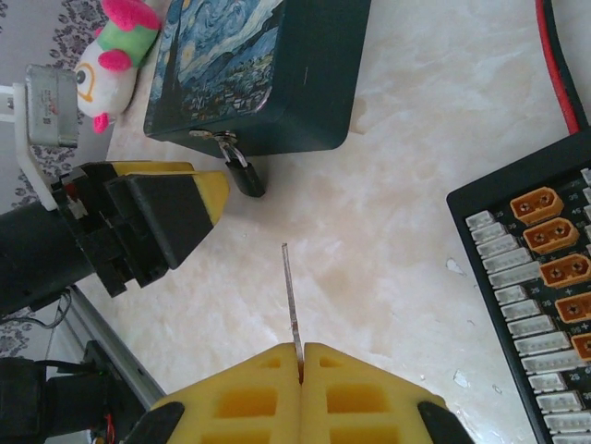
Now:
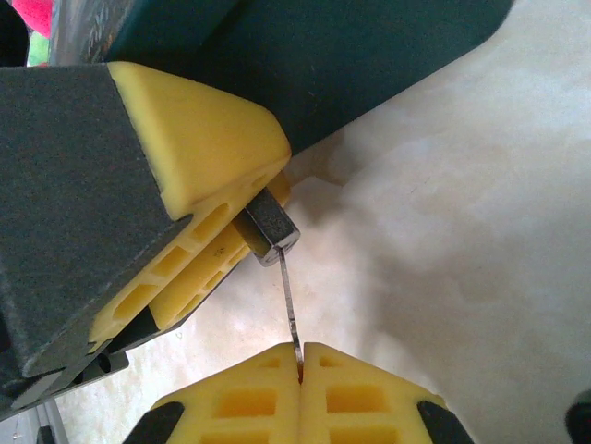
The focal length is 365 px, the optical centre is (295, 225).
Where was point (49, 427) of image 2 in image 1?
[96, 341]
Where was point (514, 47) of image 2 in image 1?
[447, 71]
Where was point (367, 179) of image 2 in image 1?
[377, 130]
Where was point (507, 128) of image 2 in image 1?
[441, 105]
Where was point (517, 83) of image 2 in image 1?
[447, 87]
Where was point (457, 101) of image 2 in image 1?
[422, 93]
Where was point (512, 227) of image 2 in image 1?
[440, 146]
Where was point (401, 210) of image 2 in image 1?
[393, 143]
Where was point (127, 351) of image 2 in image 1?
[192, 259]
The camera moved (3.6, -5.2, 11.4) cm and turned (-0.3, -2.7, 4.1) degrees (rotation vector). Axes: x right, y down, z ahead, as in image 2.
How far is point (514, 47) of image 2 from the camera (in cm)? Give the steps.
Match in image 1: (447, 71)
Lens distortion: small
Without the rotation = (447, 71) rotated by (0.3, 2.7, -4.1) degrees = (456, 54)
Disparity in x = 456 - 514 = -58 px
Pixels from centre = 456 - 295 = 161 px
Depth = (focal length * move right - pixels from centre * move ahead) / disparity = (365 * 3.6 - 161 * 11.4) / (-58) = (1314 - 1835.4) / (-58) = -521.4 / (-58) = 9.0 cm
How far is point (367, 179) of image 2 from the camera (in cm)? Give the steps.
Match in image 1: (377, 130)
Lens distortion: small
Without the rotation = (377, 130) rotated by (0.3, 2.7, -4.1) degrees = (388, 121)
Disparity in y = 121 - 179 = -58 px
Pixels from centre = 121 - 225 = -104 px
Depth = (focal length * move down - pixels from centre * move ahead) / disparity = (365 * (-5.2) - (-104) * 11.4) / (-58) = (-1898 - (-1185.6)) / (-58) = -712.4 / (-58) = 12.3 cm
